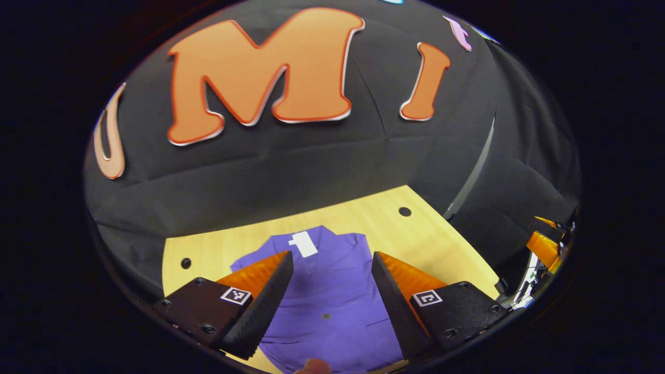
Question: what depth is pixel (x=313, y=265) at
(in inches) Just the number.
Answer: 17.5

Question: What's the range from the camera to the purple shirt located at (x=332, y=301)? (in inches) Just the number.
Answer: 13.7

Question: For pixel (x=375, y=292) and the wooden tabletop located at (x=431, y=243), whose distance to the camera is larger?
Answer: wooden tabletop located at (x=431, y=243)

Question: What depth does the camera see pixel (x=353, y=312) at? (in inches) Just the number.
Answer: 12.3

